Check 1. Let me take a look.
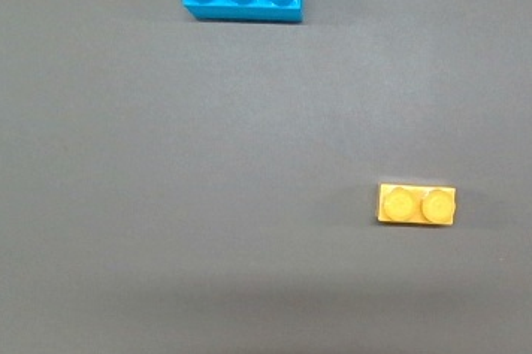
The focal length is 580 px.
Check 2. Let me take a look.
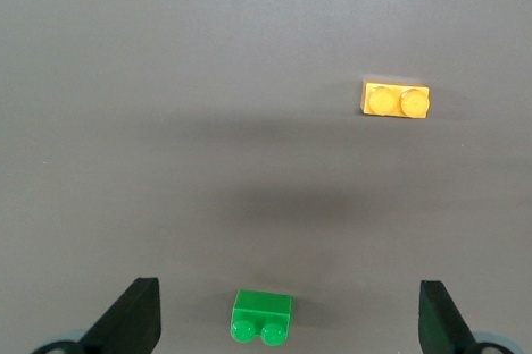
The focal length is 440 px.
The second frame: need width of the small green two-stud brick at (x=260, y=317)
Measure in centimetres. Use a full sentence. The span of the small green two-stud brick at (x=260, y=317) from edge to edge is 6.4 centimetres.
